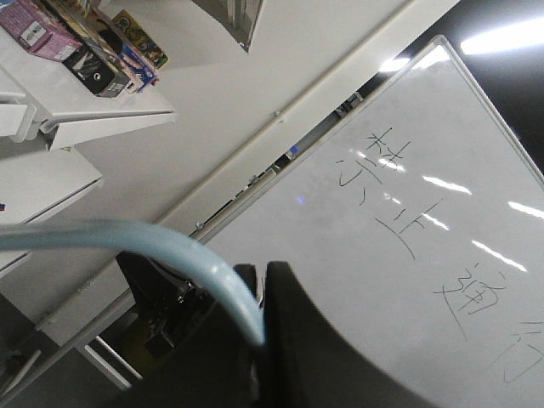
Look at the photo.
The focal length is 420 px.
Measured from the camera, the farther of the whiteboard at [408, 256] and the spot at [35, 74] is the whiteboard at [408, 256].
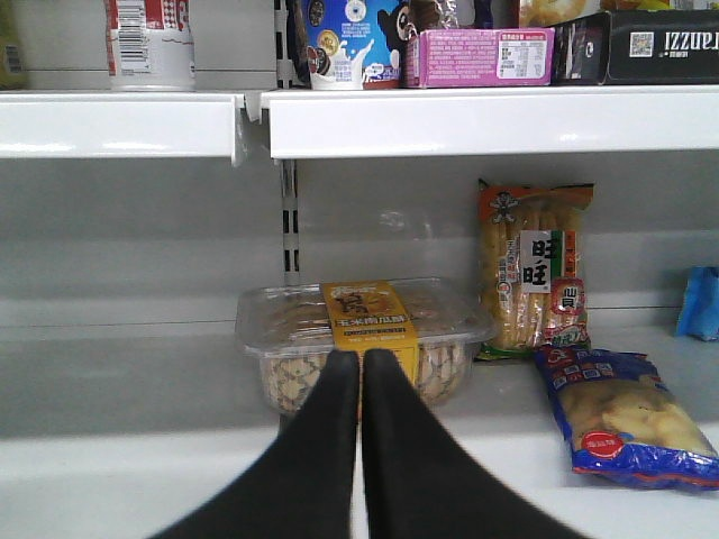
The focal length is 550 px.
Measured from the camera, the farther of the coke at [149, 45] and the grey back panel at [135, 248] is the grey back panel.
